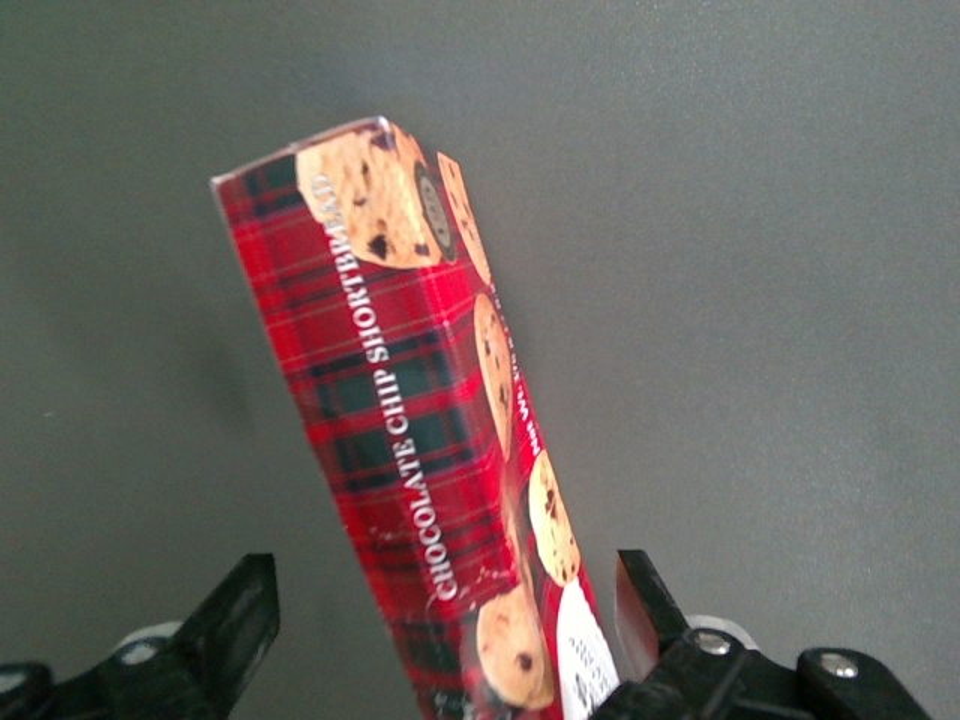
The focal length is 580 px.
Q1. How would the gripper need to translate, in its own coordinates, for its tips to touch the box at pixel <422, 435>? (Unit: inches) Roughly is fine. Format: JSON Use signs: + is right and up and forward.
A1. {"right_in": 0, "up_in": 2, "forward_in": -1}

